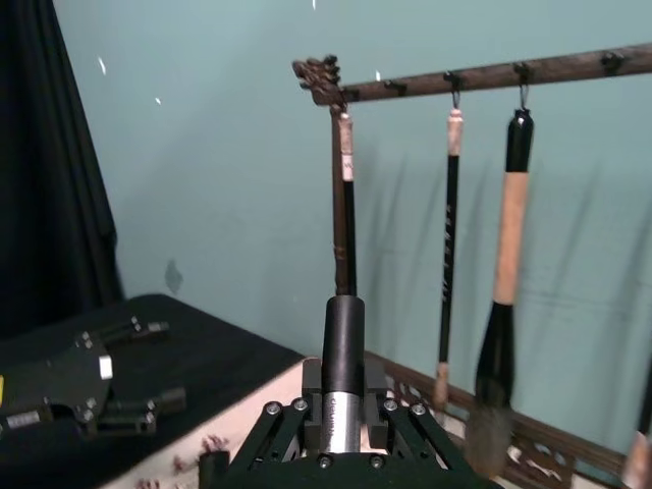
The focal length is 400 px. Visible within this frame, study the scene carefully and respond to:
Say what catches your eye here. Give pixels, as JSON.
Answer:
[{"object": "marker", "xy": [343, 341]}]

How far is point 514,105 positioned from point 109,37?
2.356 ft

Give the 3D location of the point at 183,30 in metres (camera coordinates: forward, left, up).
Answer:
(0.591, 0.213, 0.322)

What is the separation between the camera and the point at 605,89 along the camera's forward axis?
301 millimetres

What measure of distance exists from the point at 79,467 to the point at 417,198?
423 mm

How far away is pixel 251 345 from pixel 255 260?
14.0 centimetres

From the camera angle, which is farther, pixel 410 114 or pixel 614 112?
pixel 410 114

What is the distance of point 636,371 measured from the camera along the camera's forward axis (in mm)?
337

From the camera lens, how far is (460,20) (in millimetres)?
351

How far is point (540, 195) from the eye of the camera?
1.152ft

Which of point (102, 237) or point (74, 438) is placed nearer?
point (74, 438)

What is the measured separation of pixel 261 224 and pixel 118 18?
45.5cm

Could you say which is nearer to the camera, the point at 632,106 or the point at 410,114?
the point at 632,106

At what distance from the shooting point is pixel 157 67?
65.6 cm

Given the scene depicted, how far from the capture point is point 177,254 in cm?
78.2

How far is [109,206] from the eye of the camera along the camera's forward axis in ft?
2.949

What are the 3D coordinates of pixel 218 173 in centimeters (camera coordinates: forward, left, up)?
(63.4, 17.2, 11.5)

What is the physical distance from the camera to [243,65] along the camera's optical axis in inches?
21.14
